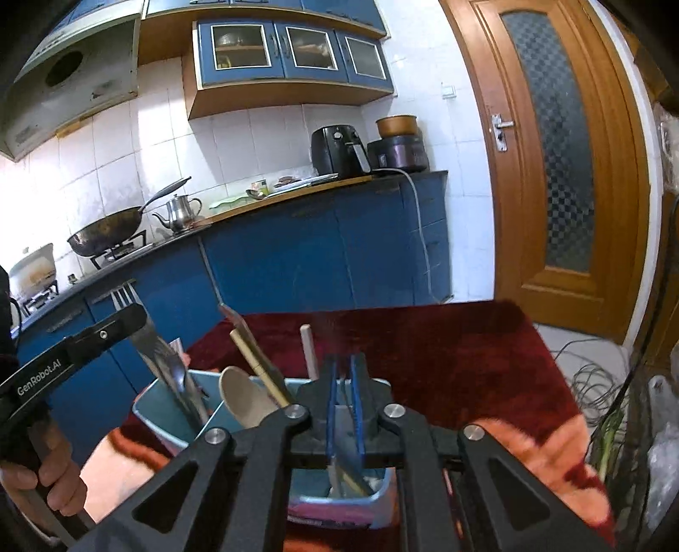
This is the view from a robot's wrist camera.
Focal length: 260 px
How far away from the viewer does the caddy at <149, 408> sit? No need to be exact.
Answer: Approximately 16 cm
How far away from the viewer does the wooden spoon at <244, 399> sit? No need to be exact.
Answer: Approximately 13 cm
How far away from the viewer does pixel <548, 171> sit? No need to be exact.
Answer: Approximately 76 cm
How far away from the viewer does the bench at <446, 340> sit? No need to be exact.
Answer: Approximately 31 cm
How far away from the viewer does pixel <204, 190> sit? No need to be exact.
Answer: Approximately 100 cm
How far away from the viewer does pixel <212, 259> sit? No need to be exact.
Answer: Approximately 65 cm
